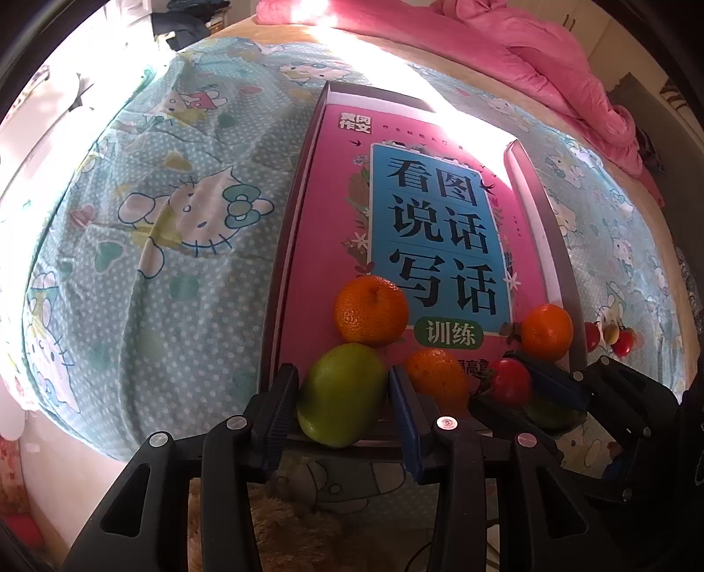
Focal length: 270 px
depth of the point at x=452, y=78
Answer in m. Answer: 0.338
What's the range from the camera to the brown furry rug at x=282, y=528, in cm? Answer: 8.7
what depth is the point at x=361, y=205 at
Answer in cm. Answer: 18.5
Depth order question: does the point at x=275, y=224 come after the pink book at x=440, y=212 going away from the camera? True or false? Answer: False.
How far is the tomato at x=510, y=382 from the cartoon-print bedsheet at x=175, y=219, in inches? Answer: 9.1
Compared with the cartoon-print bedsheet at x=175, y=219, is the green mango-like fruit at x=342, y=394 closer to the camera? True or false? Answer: True.
